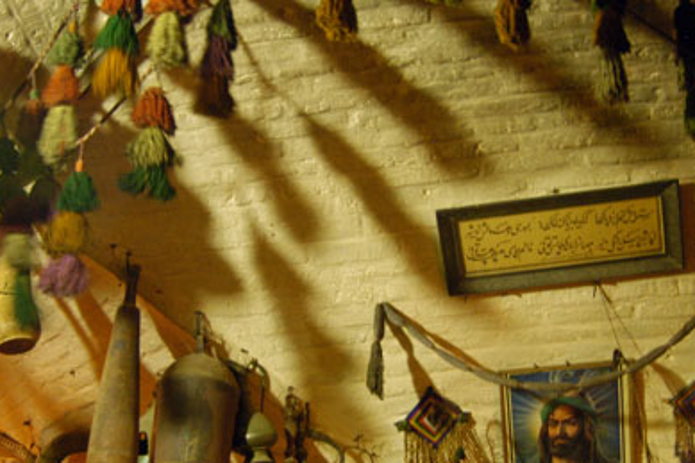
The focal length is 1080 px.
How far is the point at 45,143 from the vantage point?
3.70 meters

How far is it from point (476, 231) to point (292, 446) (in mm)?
1100

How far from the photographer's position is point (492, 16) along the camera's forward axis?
13.5 ft

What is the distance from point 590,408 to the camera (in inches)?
175

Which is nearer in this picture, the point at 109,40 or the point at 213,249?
the point at 109,40

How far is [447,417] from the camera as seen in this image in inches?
174

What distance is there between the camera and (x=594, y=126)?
4.20 m

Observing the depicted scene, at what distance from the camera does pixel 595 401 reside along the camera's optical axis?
4.43m

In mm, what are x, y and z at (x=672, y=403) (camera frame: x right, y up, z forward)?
(1302, -689, 4367)

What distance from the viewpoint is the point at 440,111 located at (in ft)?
13.8

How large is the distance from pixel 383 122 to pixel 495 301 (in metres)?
0.85

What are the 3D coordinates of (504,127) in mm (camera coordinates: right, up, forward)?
(604, 398, 4204)

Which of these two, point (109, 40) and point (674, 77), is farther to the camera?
point (674, 77)

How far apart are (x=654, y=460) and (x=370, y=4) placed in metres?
2.17

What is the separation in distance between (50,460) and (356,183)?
166cm

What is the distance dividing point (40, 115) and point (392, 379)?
1.74 m

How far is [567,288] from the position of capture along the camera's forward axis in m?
4.32

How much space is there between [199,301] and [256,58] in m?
0.99

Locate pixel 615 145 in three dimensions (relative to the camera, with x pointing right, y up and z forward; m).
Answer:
(1.02, 0.33, 4.20)

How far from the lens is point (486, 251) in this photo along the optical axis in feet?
14.0

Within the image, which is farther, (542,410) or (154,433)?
(542,410)
